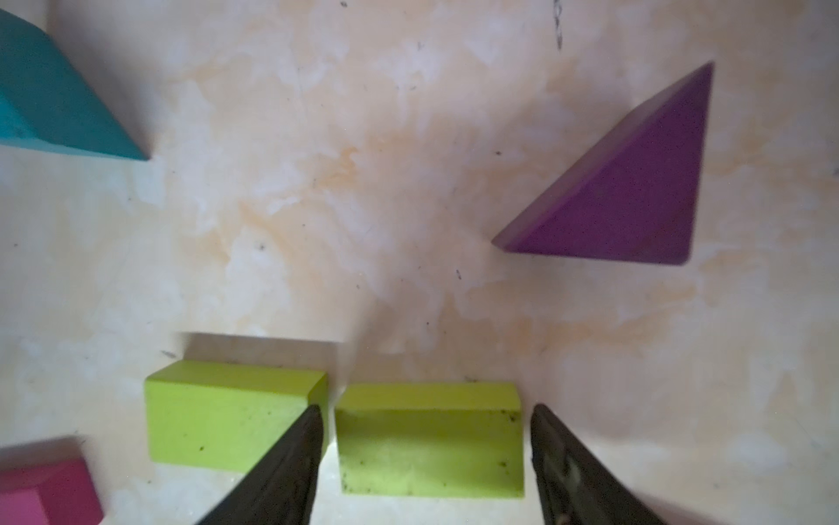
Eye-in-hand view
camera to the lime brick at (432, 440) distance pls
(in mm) 93 mm
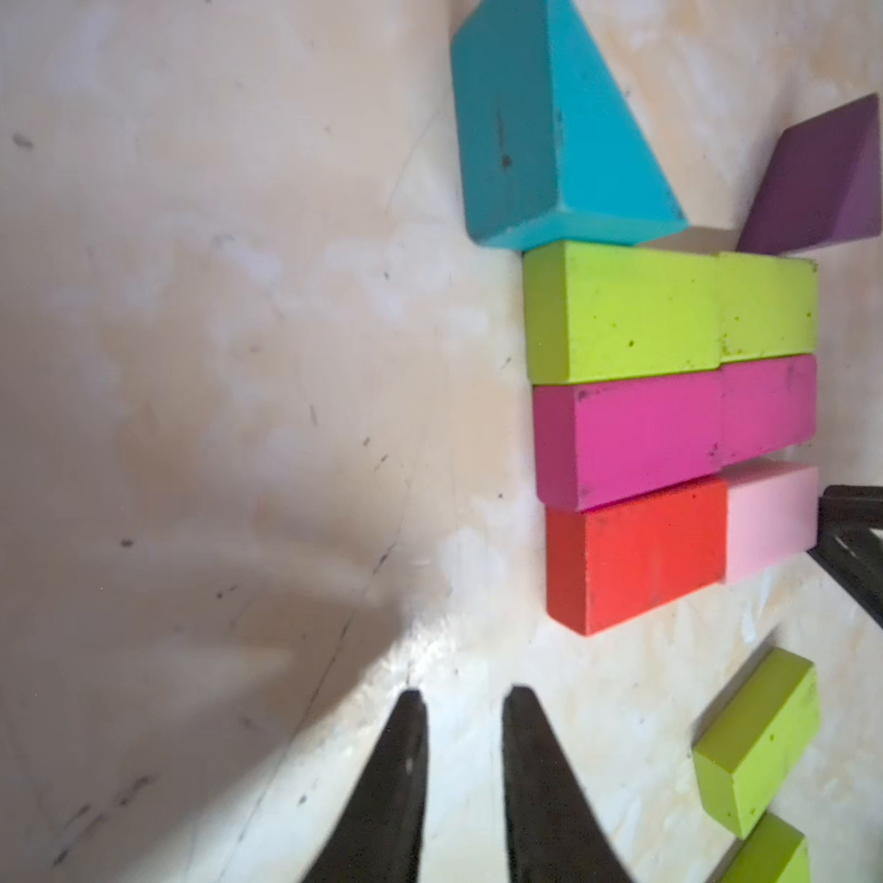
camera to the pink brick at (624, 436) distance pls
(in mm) 122 mm
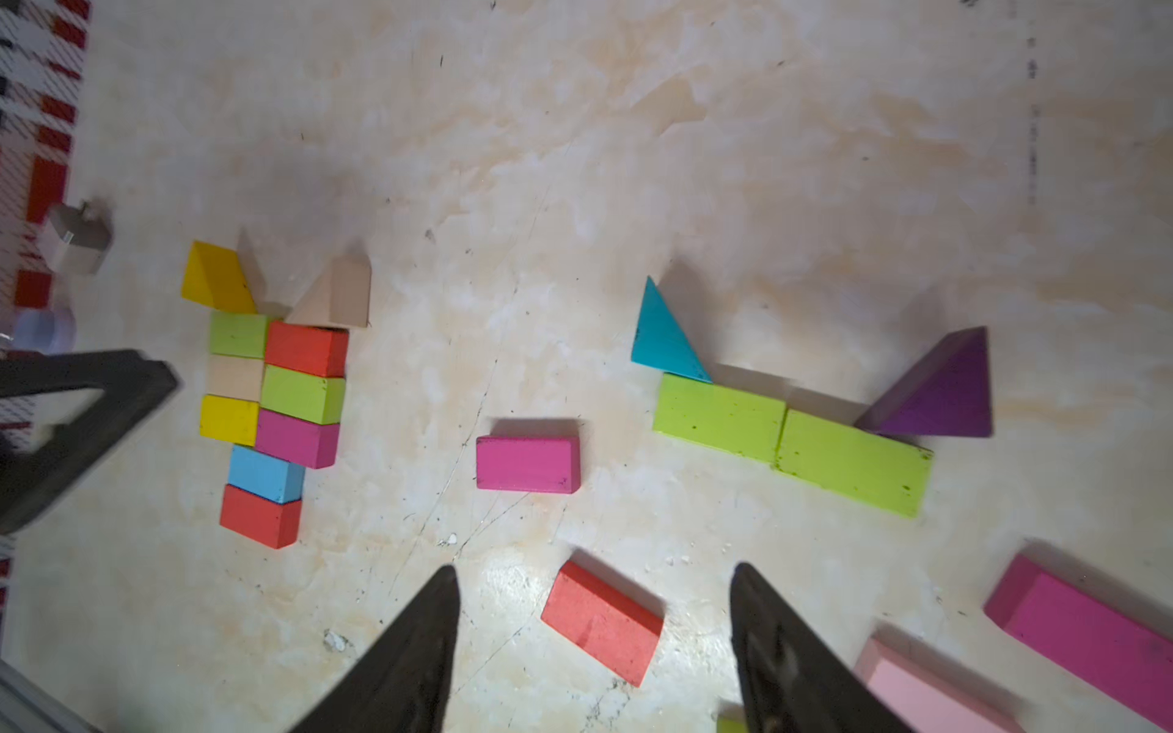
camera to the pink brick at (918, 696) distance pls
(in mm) 176 mm
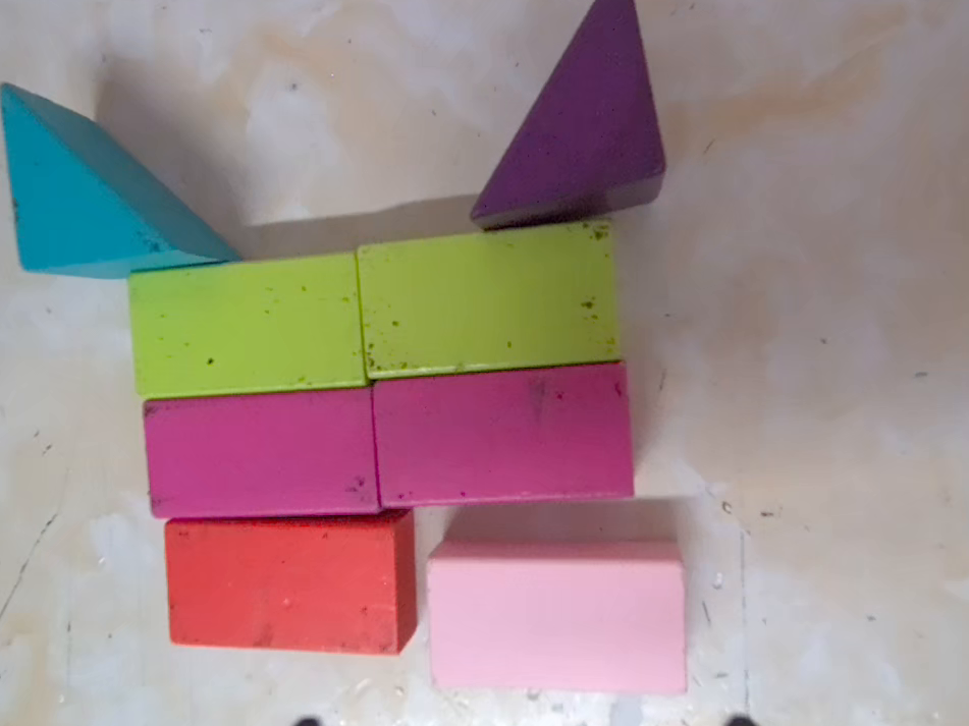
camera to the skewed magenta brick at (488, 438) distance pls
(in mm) 160 mm
